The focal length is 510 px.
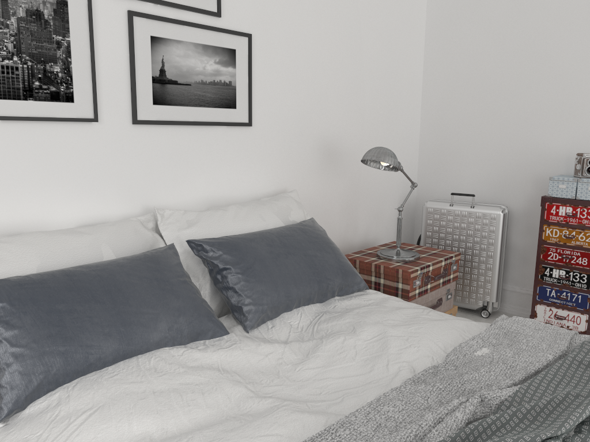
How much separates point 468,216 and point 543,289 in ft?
2.28

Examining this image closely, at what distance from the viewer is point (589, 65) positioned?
130 inches

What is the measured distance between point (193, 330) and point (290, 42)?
73.1 inches

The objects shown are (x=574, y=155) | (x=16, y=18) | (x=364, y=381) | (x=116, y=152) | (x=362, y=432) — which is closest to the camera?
(x=362, y=432)

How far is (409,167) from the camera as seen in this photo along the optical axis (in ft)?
13.6

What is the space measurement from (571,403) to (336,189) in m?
2.17

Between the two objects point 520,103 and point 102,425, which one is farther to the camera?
point 520,103

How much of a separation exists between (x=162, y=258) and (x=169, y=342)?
0.36 metres

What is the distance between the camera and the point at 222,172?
2.72 meters

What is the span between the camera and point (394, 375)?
171 centimetres

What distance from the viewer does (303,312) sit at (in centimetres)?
223

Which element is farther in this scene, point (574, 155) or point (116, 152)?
point (574, 155)

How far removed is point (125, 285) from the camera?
1769 millimetres

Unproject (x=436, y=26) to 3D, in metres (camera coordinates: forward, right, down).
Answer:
(3.98, 1.10, -1.52)

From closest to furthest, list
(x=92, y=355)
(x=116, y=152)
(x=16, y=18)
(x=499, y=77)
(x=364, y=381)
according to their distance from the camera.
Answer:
(x=92, y=355) < (x=364, y=381) < (x=16, y=18) < (x=116, y=152) < (x=499, y=77)

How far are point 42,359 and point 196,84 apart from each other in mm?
1521

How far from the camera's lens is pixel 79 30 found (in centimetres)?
207

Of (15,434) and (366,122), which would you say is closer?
(15,434)

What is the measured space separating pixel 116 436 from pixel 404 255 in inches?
85.1

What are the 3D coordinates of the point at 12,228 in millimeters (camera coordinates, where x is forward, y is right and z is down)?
(1989, -1100, 28)

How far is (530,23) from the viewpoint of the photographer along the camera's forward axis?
352 cm

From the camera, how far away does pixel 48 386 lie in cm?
147

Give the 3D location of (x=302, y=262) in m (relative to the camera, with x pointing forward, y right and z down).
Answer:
(2.33, 0.04, 0.19)
